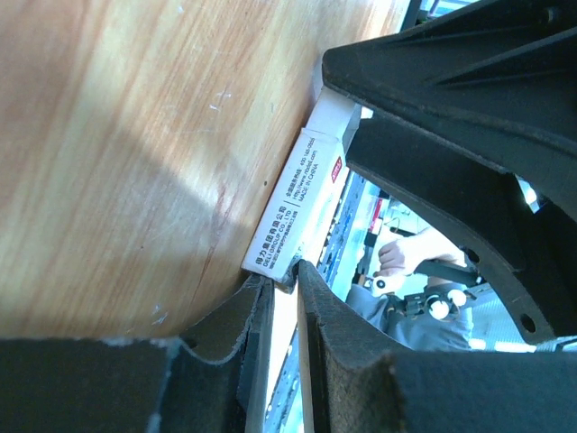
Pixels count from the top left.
Q1. Need depth of the surface at (423, 162) from the camera. No need to be exact. Say it as you would aloud.
A1. one hundred sixty-three millimetres

Q2. Can you tell how much farther the camera is from the surface at (320, 118) than from the surface at (228, 276)? No need to be exact. Say it as you would aloud.
A2. twenty-six millimetres

Q3. Check if the surface at (241, 80) is closer to camera than the surface at (508, 179). (yes/no)
A3. yes

Q4. distance camera the surface at (489, 226)
No need to be exact. Say it as you would aloud.
A4. one hundred fifty millimetres

